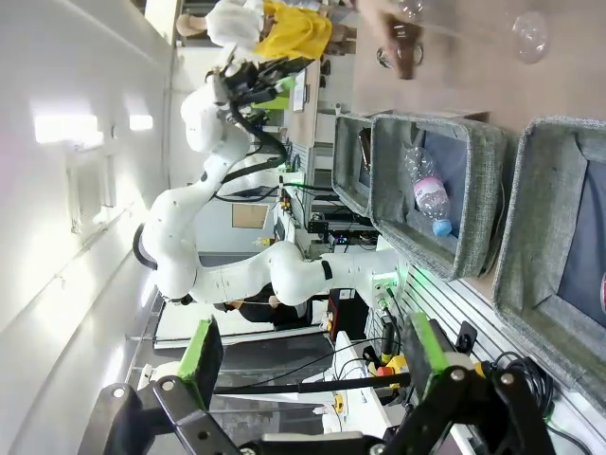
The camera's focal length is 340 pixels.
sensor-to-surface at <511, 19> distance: 1.2 feet.
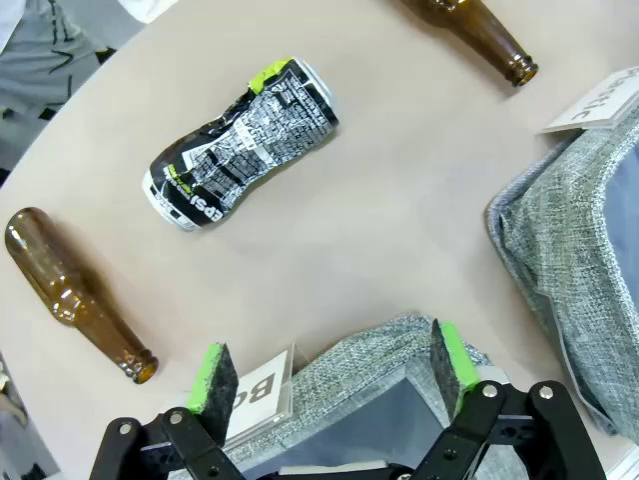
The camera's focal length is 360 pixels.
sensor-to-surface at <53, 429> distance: 0.9 feet.
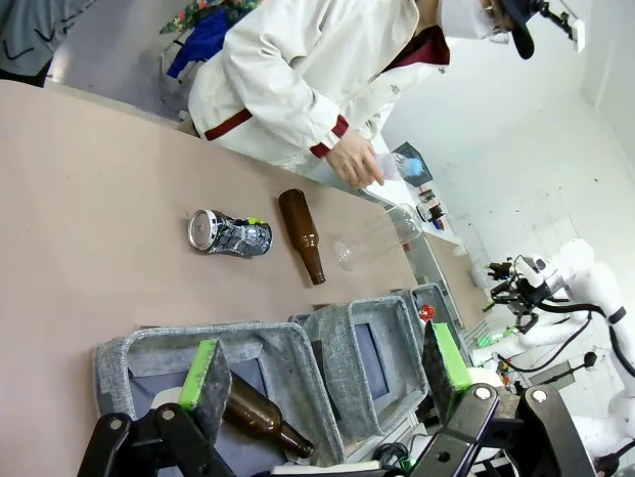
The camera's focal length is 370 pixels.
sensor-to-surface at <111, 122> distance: 1.6 feet.
